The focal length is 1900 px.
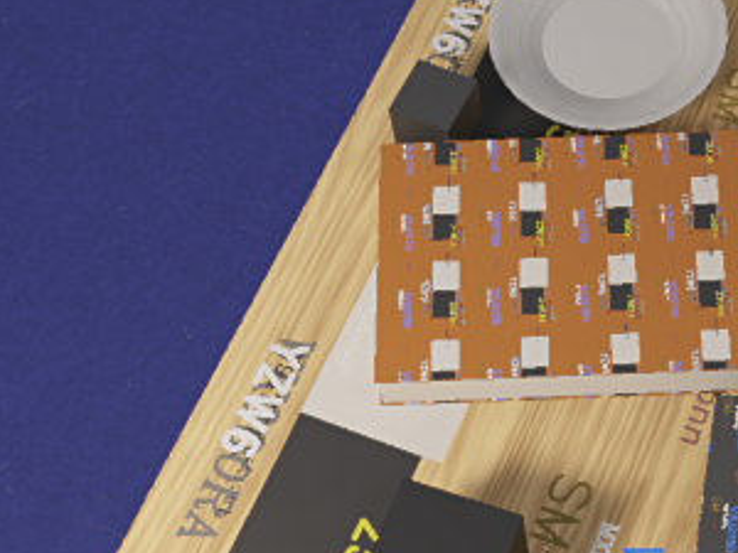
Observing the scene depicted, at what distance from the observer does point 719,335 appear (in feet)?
3.502

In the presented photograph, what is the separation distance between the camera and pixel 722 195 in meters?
1.110

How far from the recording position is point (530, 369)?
3.519 ft

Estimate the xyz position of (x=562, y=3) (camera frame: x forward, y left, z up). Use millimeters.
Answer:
(1223, -124, 177)

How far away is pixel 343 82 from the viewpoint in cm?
220.8

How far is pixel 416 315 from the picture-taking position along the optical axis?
1.098 m

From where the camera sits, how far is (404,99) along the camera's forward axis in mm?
1159

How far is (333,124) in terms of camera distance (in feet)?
7.159

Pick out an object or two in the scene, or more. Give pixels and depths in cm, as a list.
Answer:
- cube [436,106]: 115.3 cm

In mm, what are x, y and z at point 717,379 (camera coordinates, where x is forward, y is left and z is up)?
(1073, -198, -59)

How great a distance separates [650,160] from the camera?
3.698 feet
